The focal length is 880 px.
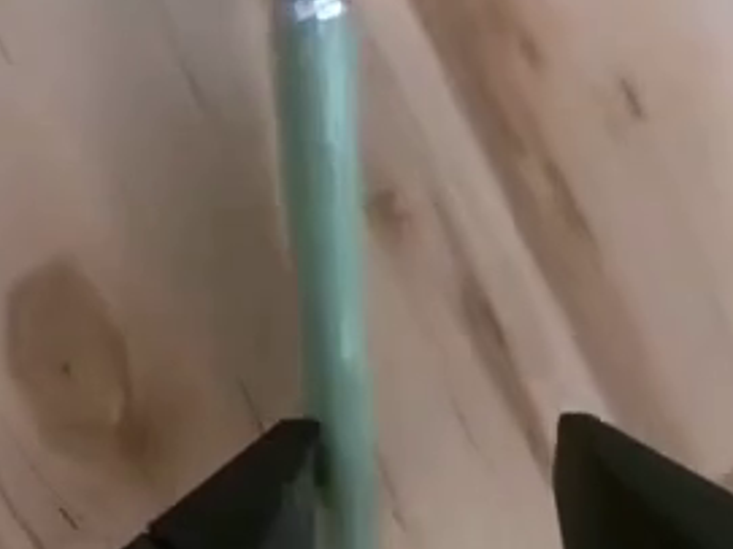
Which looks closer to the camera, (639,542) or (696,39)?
(639,542)

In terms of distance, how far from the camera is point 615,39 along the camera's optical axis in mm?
122

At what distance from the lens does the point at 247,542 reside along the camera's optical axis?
7.1 cm

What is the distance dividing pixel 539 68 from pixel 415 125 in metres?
0.019

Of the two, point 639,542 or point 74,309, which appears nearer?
point 639,542

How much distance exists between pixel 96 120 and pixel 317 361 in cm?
4.5

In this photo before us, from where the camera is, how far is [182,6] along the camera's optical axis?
4.68 inches

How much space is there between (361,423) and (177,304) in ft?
0.102

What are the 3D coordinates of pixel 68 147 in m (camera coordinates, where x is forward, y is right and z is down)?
(0.121, -0.041, -0.017)

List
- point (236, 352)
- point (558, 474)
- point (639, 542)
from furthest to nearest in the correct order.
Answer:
point (236, 352), point (558, 474), point (639, 542)

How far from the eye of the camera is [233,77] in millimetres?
120

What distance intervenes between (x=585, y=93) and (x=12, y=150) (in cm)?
7.9

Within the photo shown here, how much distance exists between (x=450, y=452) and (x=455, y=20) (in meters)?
0.061

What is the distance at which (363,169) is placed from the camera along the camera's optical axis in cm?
12.3

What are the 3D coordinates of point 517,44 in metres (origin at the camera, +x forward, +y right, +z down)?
(0.121, 0.021, -0.031)

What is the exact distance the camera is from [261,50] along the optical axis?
120 mm

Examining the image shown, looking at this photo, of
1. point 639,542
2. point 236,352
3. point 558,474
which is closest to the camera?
point 639,542

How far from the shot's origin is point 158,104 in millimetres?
120

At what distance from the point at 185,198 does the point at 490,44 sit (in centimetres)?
4.7

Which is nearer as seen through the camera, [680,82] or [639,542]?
[639,542]

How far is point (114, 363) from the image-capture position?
4.92 inches

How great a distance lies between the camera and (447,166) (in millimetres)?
123

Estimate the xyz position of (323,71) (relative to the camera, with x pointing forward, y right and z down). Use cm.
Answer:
(11.6, -0.6, -2.6)
